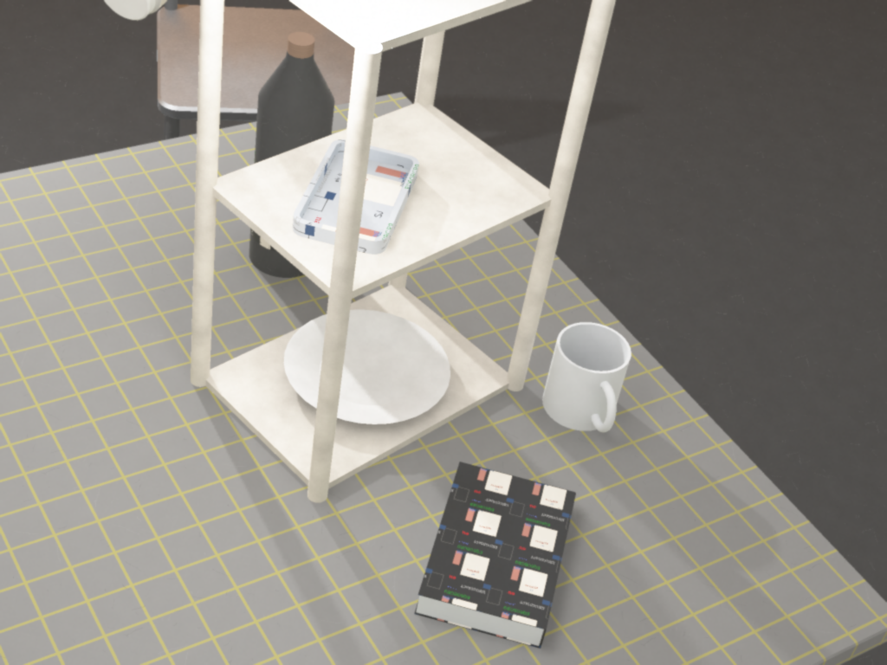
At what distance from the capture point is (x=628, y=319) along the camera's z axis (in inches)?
129.35

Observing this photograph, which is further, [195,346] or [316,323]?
[316,323]

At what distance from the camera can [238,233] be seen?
5.974ft

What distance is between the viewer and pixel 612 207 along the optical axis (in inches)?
142.11

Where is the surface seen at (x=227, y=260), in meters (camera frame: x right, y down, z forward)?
(-0.269, -0.090, 1.778)

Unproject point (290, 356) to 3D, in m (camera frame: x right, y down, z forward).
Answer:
(-0.174, 0.027, 1.627)

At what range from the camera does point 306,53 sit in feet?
5.226

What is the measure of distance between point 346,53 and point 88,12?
46.96 inches

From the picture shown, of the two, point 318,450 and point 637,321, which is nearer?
point 318,450

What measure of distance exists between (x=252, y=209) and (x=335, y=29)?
0.282 metres

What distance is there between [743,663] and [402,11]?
2.357ft

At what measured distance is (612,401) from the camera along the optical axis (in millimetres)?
1571

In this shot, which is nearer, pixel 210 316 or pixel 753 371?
pixel 210 316

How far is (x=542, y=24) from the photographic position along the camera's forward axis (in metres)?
4.267

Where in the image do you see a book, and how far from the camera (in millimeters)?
[497, 555], 1440 millimeters

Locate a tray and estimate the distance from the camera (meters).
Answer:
[378, 203], 1.441 meters

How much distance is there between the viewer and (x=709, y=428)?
1.668 m

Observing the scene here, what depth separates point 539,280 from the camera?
1.560 meters

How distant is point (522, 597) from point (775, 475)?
5.510ft
